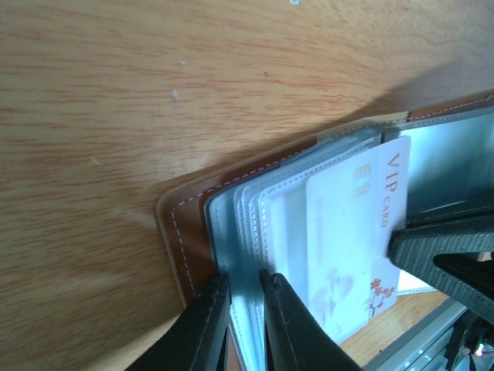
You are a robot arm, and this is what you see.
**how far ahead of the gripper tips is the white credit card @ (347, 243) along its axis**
The gripper's remaining advance to be level with the white credit card @ (347, 243) is 2.1 centimeters.

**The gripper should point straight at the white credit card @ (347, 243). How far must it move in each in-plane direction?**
In the wrist camera view, aligning the jaws with the white credit card @ (347, 243) takes a move of 3.7 centimeters right and 0.3 centimeters up.

